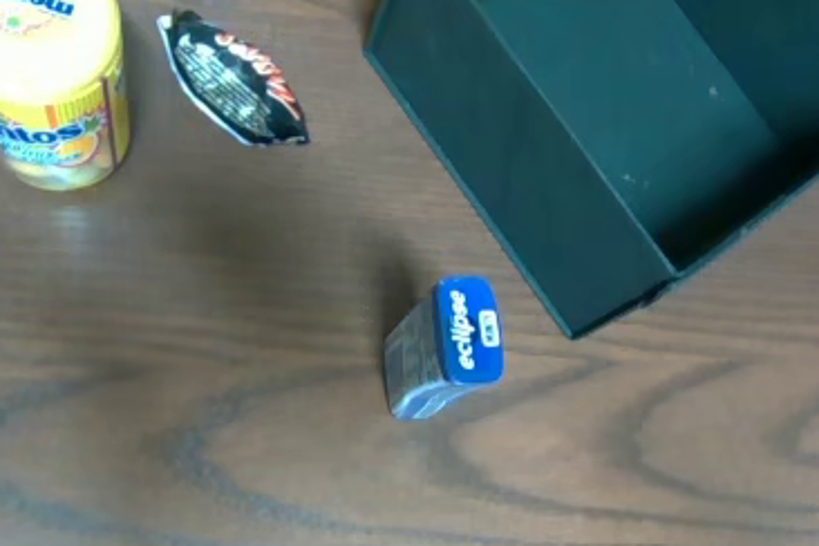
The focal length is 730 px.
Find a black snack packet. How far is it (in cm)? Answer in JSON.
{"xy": [229, 77], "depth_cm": 32.5}
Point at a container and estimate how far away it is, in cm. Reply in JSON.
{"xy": [25, 12], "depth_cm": 22.8}
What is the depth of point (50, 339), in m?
0.29
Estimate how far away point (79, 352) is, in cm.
29.7
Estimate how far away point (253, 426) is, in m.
0.31
